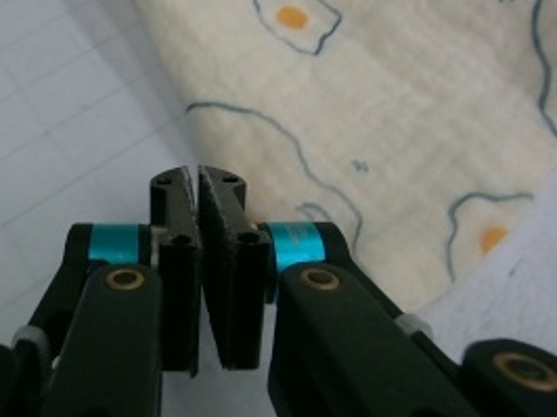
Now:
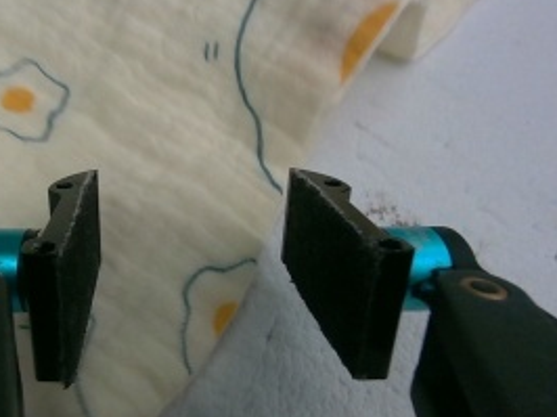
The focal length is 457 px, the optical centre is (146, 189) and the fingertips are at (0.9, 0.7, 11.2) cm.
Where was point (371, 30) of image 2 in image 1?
out of view
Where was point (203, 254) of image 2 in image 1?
[475, 181]
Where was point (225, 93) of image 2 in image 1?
[513, 37]
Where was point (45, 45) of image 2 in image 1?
out of view
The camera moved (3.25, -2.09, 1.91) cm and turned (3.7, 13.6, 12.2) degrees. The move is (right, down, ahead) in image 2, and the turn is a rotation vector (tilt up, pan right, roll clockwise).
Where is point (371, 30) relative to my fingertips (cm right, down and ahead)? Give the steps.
Same point in image 1: out of view, so can't triangulate
Depth by eye ≈ 13.8 cm
Right of the camera = (x - centre x) × depth / focal length = (371 - 146) × 13.8 / 457 = 6.8 cm
Down from the camera = (y - centre y) × depth / focal length = (30 - 189) × 13.8 / 457 = -4.8 cm
Offset = (right, down, depth) - fingertips = (6.8, -4.8, 13.8) - (0.9, 0.7, 11.2) = (5.9, -5.5, 2.6) cm
Between the fingers? no
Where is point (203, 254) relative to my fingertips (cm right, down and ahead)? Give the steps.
Same point in image 1: (475, 181)
Lens distortion: small
Without the rotation = (475, 181) rotated by (-3.7, -13.6, -12.2) degrees = (327, 160)
Shift in x = 327 - 203 = 124 px
Pixels from centre = 327 - 146 = 181 px
Depth = (focal length × move right - pixels from centre × move ahead) / shift = (457 × 3.25 - 181 × 1.91) / 124 = (1485.25 - 345.71) / 124 = 1139.54 / 124 = 9.2 cm
Right of the camera = (x - centre x) × depth / focal length = (203 - 146) × 9.2 / 457 = 1.1 cm
Down from the camera = (y - centre y) × depth / focal length = (254 - 189) × 9.2 / 457 = 1.3 cm
Offset = (right, down, depth) - fingertips = (1.1, 1.3, 9.2) - (0.9, 0.7, 11.2) = (0.2, 0.6, -2.0) cm
Between the fingers? yes
